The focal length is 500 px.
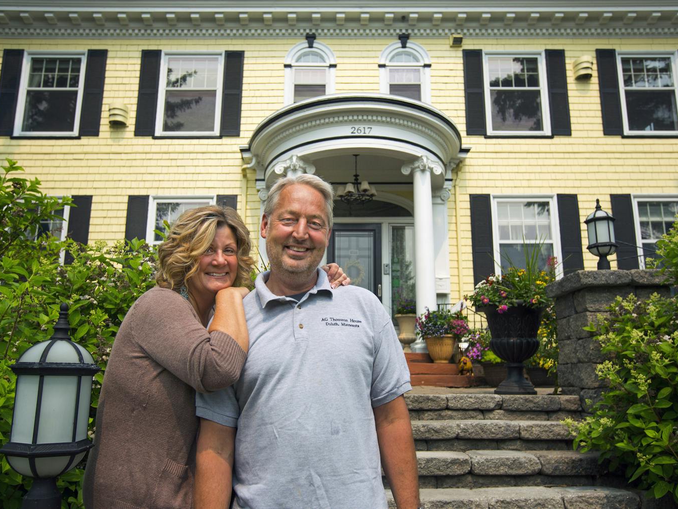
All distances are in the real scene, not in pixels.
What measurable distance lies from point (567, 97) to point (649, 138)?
1696 mm

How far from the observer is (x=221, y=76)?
9.82m

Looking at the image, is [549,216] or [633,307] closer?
[633,307]

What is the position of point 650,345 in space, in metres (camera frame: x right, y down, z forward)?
(1.96, 0.57, 3.16)

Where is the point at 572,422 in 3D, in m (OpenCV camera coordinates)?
(1.62, 1.17, 3.49)

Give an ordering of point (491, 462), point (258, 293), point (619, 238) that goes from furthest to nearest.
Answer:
point (619, 238) → point (491, 462) → point (258, 293)

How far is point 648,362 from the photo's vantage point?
10.4 feet

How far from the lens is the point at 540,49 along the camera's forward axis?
978cm

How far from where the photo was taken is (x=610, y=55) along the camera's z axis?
9705mm

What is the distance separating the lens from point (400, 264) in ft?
31.8

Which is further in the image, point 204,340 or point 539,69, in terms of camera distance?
point 539,69

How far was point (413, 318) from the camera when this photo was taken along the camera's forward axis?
8420 mm

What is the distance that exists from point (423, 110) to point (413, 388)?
435cm

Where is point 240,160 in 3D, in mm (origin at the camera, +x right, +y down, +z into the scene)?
(-1855, -1773, 9406)

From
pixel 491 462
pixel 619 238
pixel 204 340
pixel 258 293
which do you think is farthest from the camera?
pixel 619 238

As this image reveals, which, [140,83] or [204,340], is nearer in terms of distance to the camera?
[204,340]

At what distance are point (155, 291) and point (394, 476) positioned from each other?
3.35 feet

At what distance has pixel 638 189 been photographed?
9300 mm

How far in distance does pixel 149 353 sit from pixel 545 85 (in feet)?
32.7

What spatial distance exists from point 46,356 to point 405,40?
9418 millimetres

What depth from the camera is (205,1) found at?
9.59 meters

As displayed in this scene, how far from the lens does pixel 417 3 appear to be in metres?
9.66

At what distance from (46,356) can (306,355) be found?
104 centimetres
